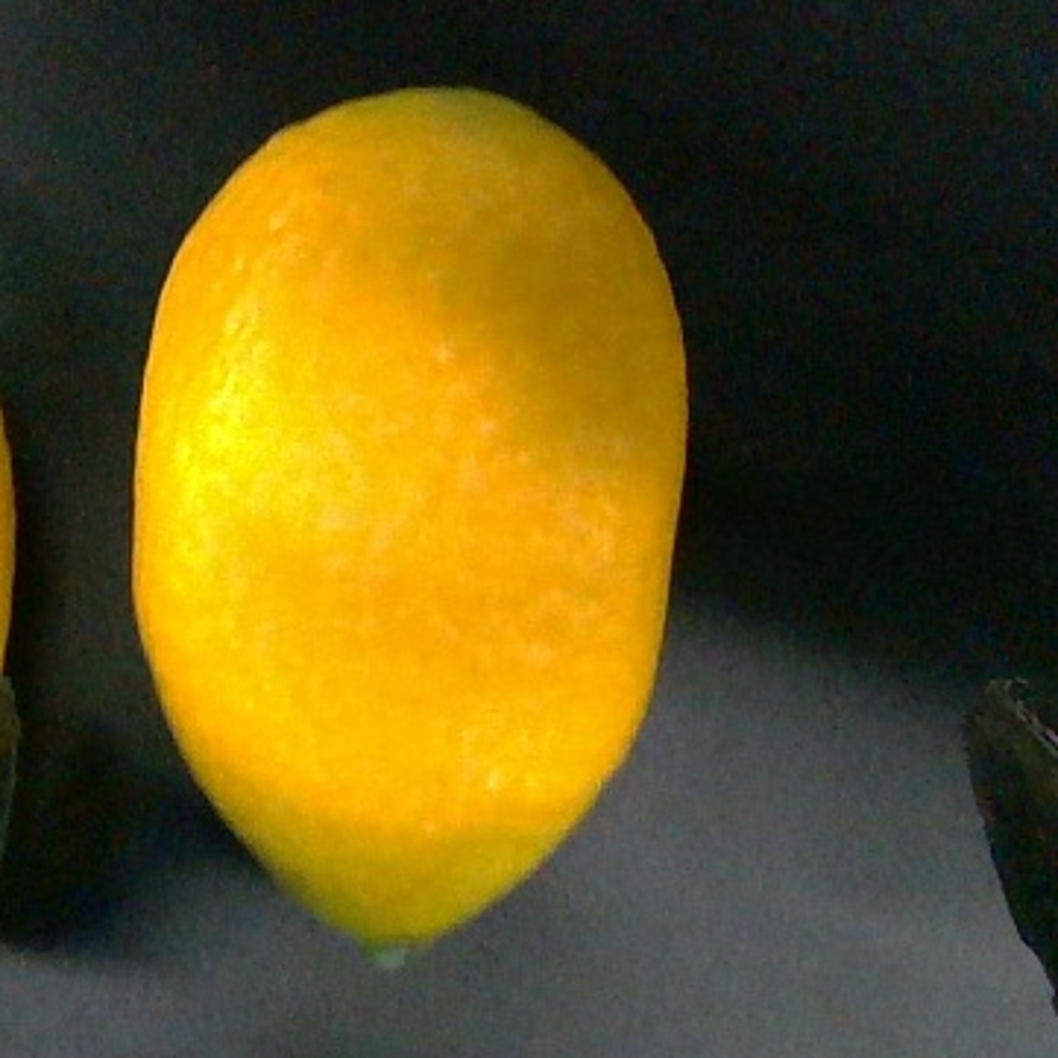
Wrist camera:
Input: Check the length of the lemon. I need it in mm. Use a full sentence.
Output: The overall length of the lemon works out to 78 millimeters.
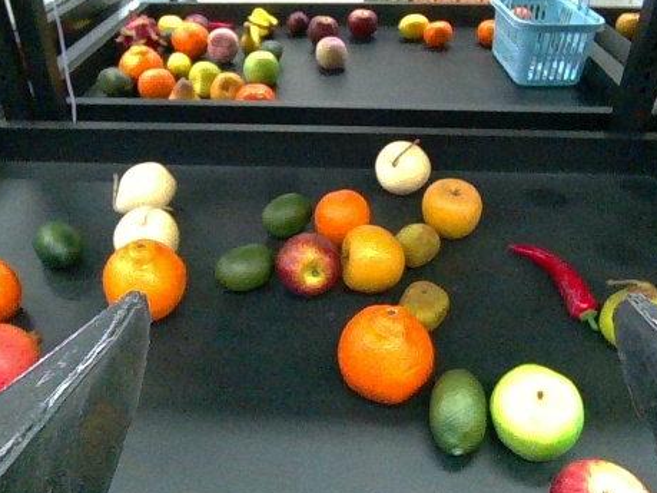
Input: Check the length of the green fruit. I need it in mm. Use a full sentence.
Output: The overall length of the green fruit works out to 79 millimeters.
